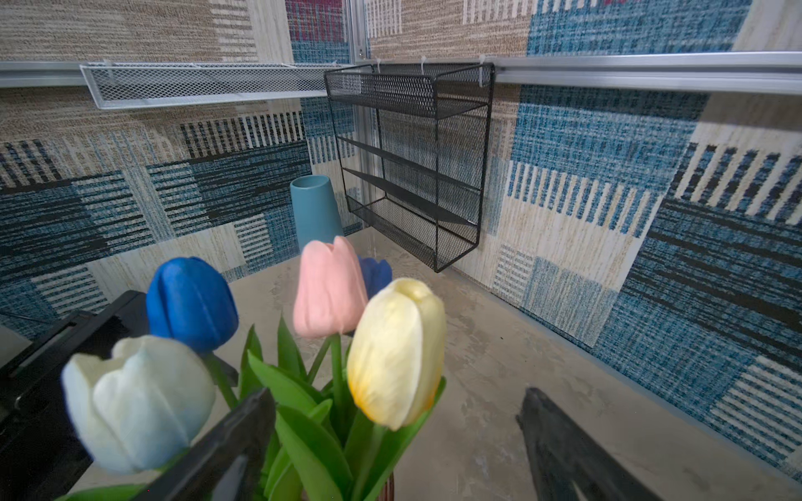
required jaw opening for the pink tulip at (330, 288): 2.9 cm
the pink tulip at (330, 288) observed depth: 12.2 cm
